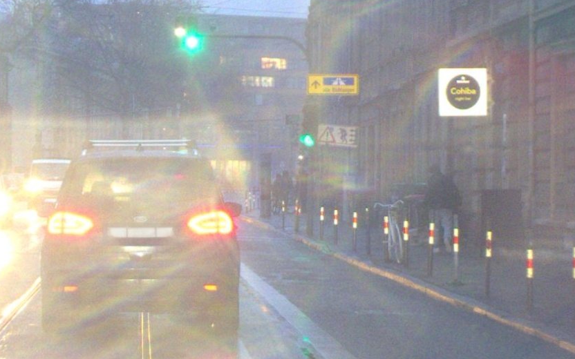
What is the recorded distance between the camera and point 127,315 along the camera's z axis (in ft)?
68.5

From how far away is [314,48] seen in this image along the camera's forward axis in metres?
61.9

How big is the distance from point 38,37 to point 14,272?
25.8 ft

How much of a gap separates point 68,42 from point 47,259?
306 inches

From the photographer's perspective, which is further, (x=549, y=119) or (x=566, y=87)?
(x=549, y=119)

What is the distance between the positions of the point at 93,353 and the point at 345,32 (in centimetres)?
4151

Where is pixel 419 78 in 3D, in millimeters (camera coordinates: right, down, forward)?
(3416, -2619, 61810)

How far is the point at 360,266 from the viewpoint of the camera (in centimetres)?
6202

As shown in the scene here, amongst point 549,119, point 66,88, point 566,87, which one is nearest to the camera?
point 66,88

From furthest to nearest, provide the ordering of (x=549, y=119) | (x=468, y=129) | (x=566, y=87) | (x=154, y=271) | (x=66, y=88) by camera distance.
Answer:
(x=468, y=129)
(x=549, y=119)
(x=566, y=87)
(x=66, y=88)
(x=154, y=271)

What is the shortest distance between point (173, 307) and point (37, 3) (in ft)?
26.7

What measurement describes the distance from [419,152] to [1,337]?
41709mm

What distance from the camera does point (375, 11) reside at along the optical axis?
61.8 metres

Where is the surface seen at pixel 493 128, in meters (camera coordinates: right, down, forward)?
(4.41, -1.10, 51.03)

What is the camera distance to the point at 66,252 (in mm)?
20791

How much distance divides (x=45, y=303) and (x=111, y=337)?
2.17 feet

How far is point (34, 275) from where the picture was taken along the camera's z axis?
20.8m

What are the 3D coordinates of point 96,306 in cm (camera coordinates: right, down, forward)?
(-169, 112, 2089)

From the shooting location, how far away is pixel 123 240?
20946mm

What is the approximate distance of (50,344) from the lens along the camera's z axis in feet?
68.1

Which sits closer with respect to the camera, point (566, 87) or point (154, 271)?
point (154, 271)

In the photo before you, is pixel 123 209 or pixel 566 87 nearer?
pixel 123 209

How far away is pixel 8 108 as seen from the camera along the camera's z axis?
1111 inches
